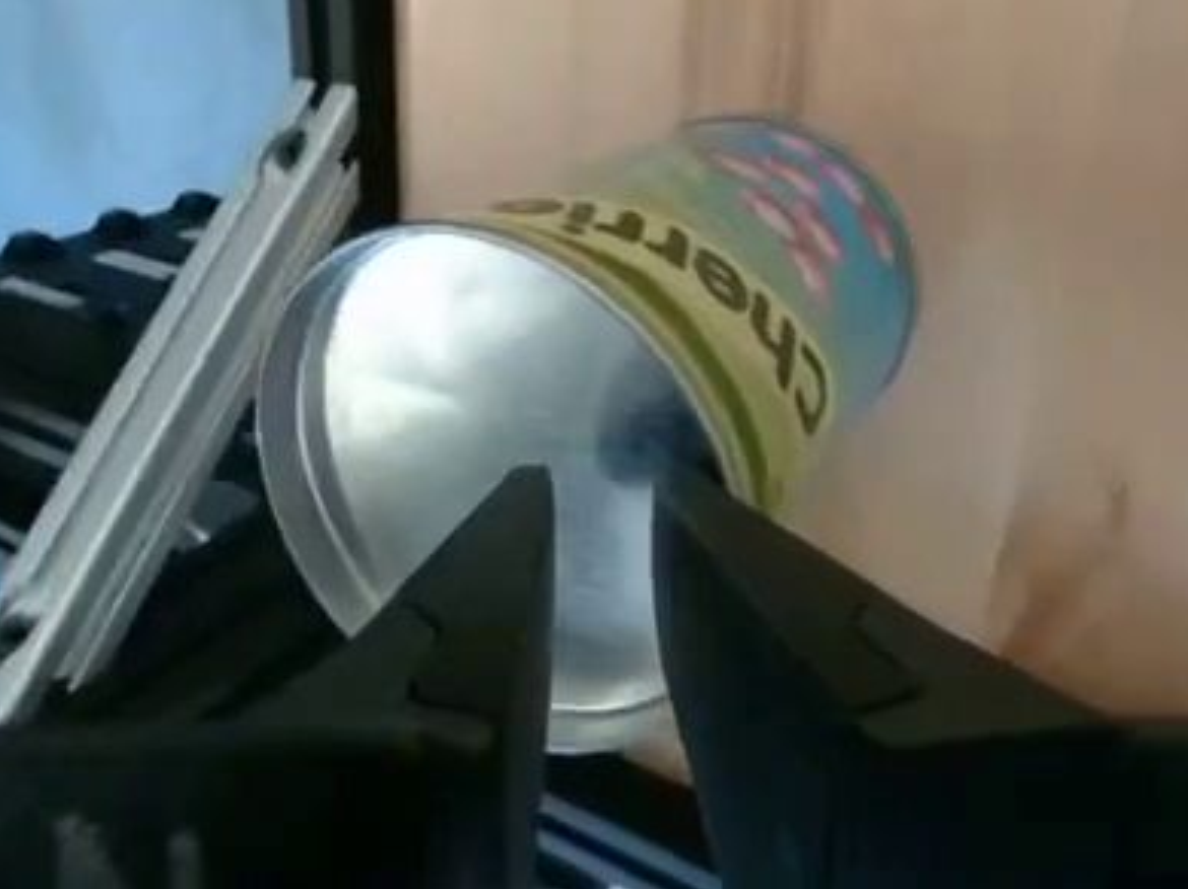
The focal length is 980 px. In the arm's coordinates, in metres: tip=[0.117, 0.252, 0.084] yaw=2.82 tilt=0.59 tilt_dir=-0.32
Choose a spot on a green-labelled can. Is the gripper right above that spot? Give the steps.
Green-labelled can: pixel (726, 299)
Going straight down, the gripper lands at: (626, 499)
Gap right in the picture ≈ 0.004 m
Gap up in the picture ≈ 0.022 m
Picture right, in the arm's axes = (cos(yaw), sin(yaw)) = (cos(2.82), sin(2.82)) = (-0.949, 0.316)
Picture up, in the arm's axes = (-sin(yaw), cos(yaw)) = (-0.316, -0.949)
Move = gap right × picture right + gap up × picture up = 0.004 × (-0.949, 0.316) + 0.022 × (-0.316, -0.949) = (-0.011, -0.020) m
New position = tip + move = (0.117, 0.252) + (-0.011, -0.020) = (0.106, 0.232) m
Length of the move = √((-0.011)² + (-0.020)²) = 0.023 m
Lined up (within 0.02 m)? 0.023 ≥ 0.02, so no
